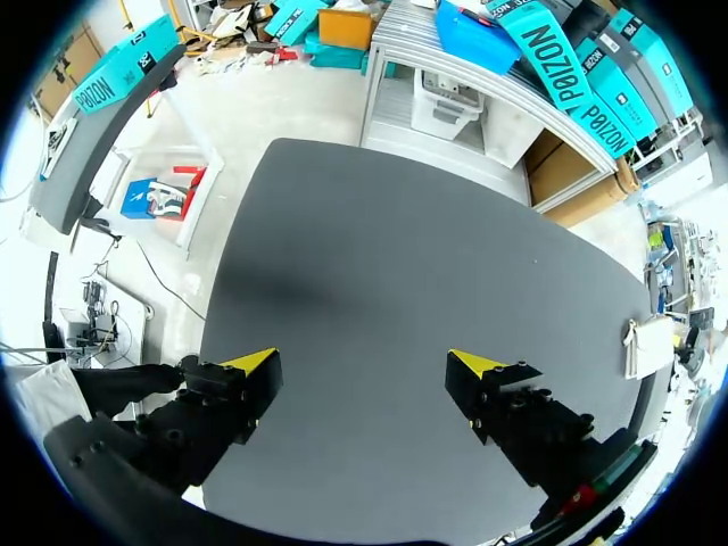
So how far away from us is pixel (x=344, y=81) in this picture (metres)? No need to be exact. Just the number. 1.27
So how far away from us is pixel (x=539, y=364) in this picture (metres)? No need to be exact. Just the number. 0.27
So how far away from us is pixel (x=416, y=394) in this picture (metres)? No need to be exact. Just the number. 0.25
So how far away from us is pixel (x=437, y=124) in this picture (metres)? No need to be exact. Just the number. 0.97
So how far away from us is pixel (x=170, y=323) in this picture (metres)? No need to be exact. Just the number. 0.96
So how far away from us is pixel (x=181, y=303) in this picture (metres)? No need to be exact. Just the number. 0.99
